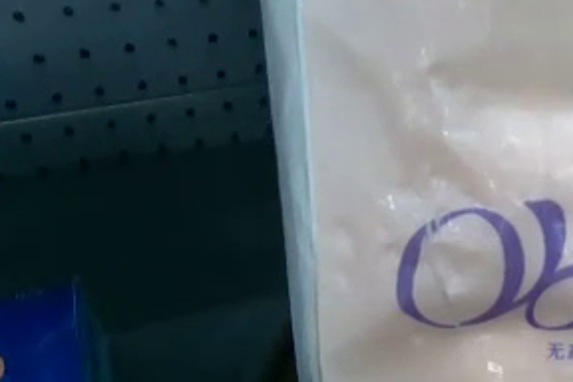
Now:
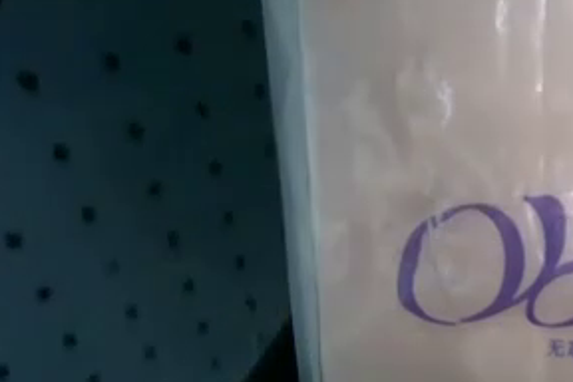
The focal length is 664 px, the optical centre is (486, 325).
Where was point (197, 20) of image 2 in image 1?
out of view
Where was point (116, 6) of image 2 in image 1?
out of view
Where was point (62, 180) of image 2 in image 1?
out of view
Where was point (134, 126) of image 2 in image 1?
out of view
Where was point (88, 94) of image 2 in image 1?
out of view
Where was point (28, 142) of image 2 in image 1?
out of view
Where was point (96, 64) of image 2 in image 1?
out of view
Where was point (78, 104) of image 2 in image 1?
out of view
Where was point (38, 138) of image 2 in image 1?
out of view
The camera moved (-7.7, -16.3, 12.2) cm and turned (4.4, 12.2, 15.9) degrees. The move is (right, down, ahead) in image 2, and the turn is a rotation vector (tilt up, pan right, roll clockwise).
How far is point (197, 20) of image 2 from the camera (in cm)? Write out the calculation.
Same point in image 1: out of view, so can't triangulate
Depth ≈ 24.8 cm
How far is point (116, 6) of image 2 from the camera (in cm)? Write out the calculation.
Same point in image 1: out of view, so can't triangulate
Depth ≈ 22.7 cm
